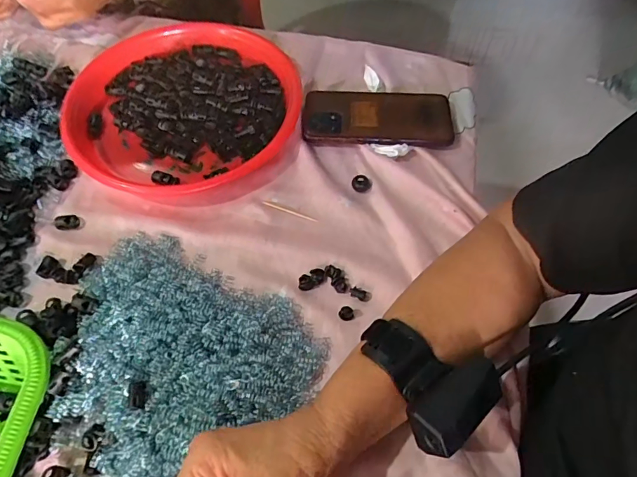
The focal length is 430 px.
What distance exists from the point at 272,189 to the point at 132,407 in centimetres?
23.4

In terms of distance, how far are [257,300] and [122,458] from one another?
0.502 ft

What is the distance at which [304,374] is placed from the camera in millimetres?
351

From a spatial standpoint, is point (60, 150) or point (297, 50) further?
point (297, 50)

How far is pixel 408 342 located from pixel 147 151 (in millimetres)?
340

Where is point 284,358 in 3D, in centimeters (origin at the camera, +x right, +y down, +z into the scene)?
(-2.8, 9.8, 35.3)

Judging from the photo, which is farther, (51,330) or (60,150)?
(60,150)

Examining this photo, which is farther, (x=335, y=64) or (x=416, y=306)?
(x=335, y=64)

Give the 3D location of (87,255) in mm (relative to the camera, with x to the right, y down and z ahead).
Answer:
(-215, 16, 402)

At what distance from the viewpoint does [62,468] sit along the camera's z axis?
0.318m

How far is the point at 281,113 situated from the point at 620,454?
41.6 cm

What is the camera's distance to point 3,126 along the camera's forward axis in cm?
46.2

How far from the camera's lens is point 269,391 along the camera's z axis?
339mm

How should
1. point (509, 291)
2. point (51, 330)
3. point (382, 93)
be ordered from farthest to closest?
1. point (382, 93)
2. point (51, 330)
3. point (509, 291)

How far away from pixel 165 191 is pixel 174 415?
0.693 ft

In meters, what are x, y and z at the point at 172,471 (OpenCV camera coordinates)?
(-0.104, 0.165, 0.307)

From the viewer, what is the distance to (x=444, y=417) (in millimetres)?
271

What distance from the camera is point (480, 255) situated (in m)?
0.338

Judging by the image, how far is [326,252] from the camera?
407 millimetres

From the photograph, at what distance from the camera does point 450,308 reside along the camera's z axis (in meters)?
0.318

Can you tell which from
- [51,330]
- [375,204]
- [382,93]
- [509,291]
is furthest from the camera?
[382,93]

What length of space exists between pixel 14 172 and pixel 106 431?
291mm

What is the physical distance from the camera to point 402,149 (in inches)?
18.14
